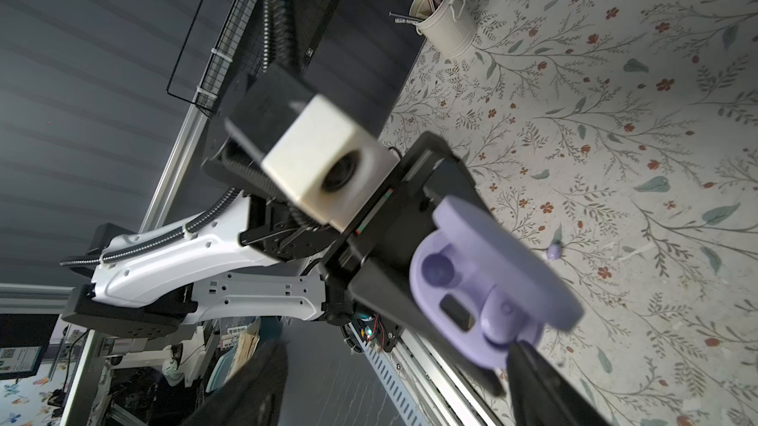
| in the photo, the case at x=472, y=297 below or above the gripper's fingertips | Above. |
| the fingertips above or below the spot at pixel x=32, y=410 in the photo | Above. |
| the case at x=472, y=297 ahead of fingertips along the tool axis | 1 in. |
